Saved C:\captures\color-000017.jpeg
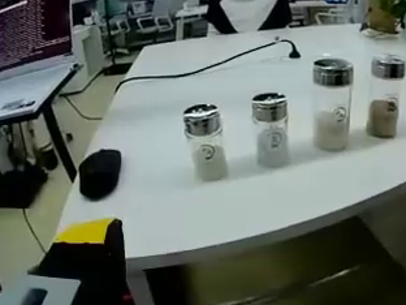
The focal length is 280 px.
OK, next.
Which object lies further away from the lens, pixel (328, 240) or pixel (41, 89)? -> pixel (328, 240)
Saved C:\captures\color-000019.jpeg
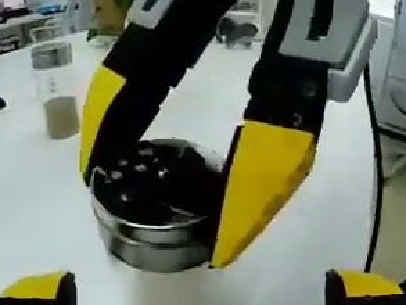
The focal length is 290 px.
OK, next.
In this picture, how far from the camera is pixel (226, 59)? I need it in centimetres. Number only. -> 73.3
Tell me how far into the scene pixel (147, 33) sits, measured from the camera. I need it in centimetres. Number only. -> 10.9
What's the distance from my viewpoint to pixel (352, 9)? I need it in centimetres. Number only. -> 7.6
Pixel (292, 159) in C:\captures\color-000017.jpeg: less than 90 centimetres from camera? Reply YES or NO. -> YES
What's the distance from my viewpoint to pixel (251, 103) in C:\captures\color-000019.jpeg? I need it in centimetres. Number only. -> 8.4
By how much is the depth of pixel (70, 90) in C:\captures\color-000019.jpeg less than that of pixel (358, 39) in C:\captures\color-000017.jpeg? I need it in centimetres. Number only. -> 57.3
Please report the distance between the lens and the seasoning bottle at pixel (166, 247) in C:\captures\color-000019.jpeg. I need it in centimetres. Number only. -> 8.7
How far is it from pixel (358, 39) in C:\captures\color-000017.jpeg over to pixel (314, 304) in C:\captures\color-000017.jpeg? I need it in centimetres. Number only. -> 107.6
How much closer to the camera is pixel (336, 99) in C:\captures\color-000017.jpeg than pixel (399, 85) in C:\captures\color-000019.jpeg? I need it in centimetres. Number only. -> 135.7
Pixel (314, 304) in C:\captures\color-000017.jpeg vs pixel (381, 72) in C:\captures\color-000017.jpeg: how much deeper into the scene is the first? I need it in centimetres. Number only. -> 53.3
